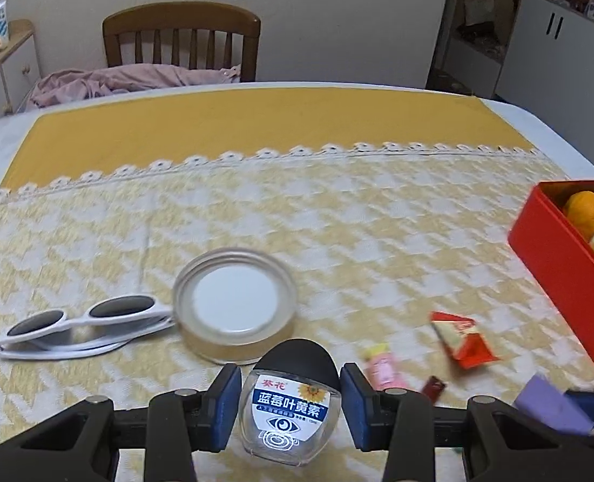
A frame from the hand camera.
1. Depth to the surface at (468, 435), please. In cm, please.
8 cm.
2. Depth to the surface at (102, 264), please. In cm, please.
28 cm.
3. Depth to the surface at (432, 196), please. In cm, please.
38 cm.
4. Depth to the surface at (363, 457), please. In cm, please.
20 cm.
